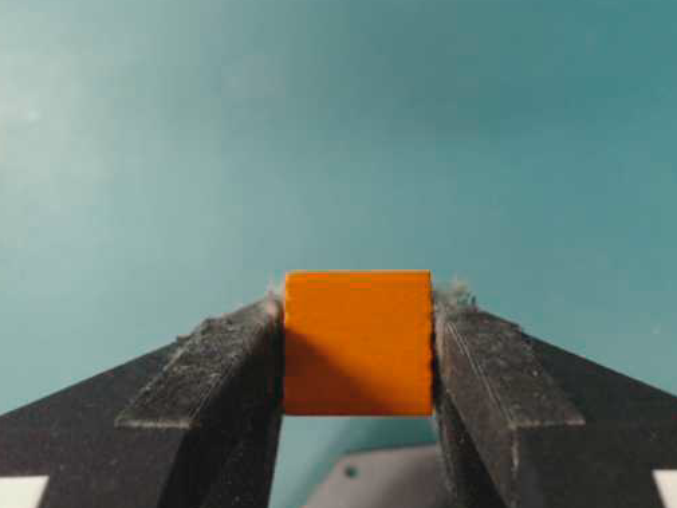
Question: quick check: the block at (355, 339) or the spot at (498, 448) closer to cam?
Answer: the spot at (498, 448)

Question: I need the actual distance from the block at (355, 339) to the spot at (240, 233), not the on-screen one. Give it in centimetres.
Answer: 25.1 centimetres

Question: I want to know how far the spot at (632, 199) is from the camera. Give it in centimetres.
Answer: 36.6 centimetres

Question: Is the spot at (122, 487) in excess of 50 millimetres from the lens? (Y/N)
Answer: Y

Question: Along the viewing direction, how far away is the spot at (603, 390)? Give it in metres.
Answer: 0.098 metres

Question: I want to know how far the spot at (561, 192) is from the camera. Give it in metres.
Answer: 0.371 metres

